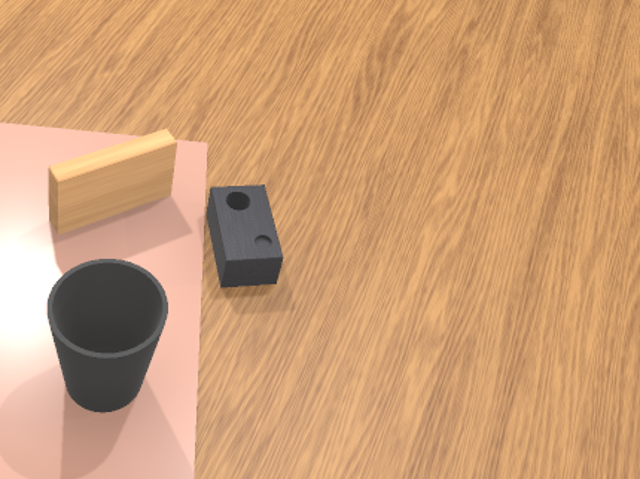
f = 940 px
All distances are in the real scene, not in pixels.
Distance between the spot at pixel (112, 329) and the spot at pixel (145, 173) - 12.4 cm
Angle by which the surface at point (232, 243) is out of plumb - 90°
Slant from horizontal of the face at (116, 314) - 82°
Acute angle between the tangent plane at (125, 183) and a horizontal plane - 90°
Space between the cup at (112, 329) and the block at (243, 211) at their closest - 7.8 cm
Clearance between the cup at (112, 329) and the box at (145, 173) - 8.7 cm
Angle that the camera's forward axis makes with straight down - 41°
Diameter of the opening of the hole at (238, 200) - 1.8 cm
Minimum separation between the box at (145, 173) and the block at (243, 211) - 3.0 cm
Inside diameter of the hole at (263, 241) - 1.2 cm
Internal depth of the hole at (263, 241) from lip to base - 0.4 cm
